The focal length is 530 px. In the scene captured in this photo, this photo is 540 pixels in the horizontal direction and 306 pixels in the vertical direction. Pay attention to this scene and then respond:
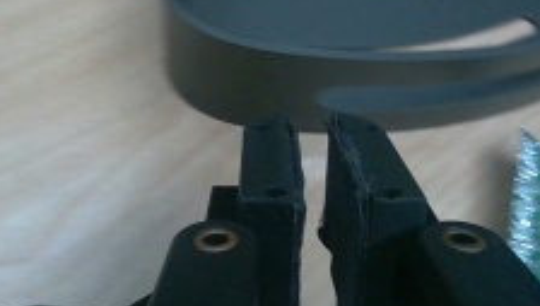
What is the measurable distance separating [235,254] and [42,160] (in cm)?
11.0

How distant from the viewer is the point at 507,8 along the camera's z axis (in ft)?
0.68

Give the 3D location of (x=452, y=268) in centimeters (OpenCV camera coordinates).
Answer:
(2.3, 1.5, 6.7)

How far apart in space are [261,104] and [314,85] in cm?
1.9

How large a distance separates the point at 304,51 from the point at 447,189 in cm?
6.7

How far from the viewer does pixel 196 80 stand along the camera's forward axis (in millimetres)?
163

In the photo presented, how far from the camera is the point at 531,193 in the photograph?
0.538 ft

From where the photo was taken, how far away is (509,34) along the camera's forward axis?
20.1 centimetres

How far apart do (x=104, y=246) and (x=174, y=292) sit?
93 millimetres

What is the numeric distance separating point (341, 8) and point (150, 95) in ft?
0.26

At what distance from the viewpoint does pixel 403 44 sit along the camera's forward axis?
7.65 inches

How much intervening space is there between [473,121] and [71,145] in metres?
0.13

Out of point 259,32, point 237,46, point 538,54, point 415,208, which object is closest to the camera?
point 415,208

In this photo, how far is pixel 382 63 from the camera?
0.470 feet

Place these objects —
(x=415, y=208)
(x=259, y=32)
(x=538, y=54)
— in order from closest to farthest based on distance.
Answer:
(x=415, y=208) → (x=538, y=54) → (x=259, y=32)

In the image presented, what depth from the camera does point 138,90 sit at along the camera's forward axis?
0.17 meters

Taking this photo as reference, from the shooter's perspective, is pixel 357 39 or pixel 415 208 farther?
pixel 357 39

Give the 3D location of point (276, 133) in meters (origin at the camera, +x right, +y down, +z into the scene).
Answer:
(0.001, -0.004, 0.098)

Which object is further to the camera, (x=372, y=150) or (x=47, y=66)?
(x=47, y=66)

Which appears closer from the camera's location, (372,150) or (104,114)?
(372,150)

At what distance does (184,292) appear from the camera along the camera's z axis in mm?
62

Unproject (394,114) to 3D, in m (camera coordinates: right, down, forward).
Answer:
(0.040, -0.012, 0.168)

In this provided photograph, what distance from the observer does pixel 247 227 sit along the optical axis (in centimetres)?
7.4
